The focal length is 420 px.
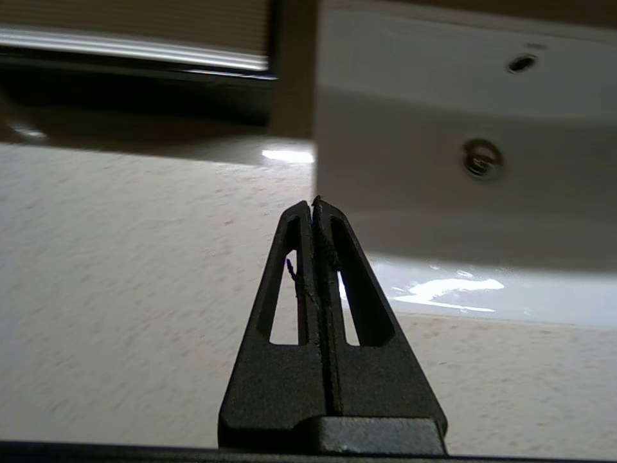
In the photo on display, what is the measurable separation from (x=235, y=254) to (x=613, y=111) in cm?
53.0

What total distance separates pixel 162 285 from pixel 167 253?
2.6 cm

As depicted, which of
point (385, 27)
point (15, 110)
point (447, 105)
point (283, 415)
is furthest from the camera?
point (447, 105)

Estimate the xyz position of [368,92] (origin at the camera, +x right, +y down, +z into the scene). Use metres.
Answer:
(0.073, -0.173, 0.528)

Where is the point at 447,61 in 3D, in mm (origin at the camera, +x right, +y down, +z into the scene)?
(156, -193, 488)

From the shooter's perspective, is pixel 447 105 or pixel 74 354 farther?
pixel 447 105

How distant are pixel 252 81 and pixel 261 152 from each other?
6.7cm

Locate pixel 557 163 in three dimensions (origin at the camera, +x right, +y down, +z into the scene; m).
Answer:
(0.317, -0.087, 0.558)

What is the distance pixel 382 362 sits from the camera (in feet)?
0.269

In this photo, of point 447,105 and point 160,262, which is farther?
point 447,105

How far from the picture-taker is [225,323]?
309 mm

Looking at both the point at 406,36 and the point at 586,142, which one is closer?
the point at 406,36

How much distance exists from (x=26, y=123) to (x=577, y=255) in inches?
23.59

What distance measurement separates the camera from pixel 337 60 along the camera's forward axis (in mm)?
480

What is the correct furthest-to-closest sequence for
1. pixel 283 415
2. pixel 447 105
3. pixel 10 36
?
pixel 447 105, pixel 10 36, pixel 283 415

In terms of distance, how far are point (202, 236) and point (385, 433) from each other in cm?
27.6

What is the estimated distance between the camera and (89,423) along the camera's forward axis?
275mm

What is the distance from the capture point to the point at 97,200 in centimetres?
31.9

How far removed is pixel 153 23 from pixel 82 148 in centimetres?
11.5

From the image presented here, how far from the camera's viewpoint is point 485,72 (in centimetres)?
50.4

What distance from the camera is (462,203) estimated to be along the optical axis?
52.3 cm

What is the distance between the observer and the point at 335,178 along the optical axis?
19.60 inches

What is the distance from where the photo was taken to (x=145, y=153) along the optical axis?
33.6 centimetres
